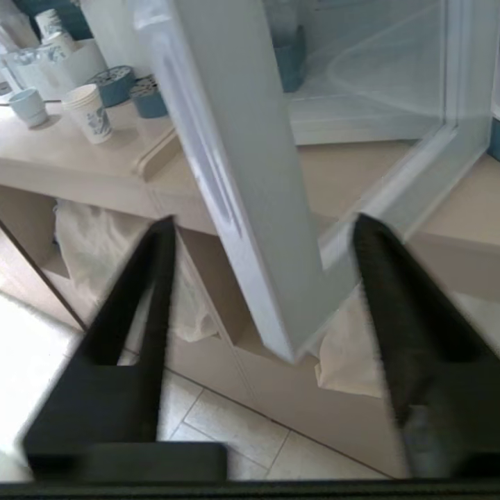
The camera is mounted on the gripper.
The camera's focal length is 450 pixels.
Operator: Before I pick it up, is the cup near (x=84, y=106) wider than 5.2 inches?
Robot: No.
Operator: Please estimate the real-world length of the cup near (x=84, y=106), taking its longest visible dimension. In inches, please. Roughly is fine.
Robot: 4 inches.
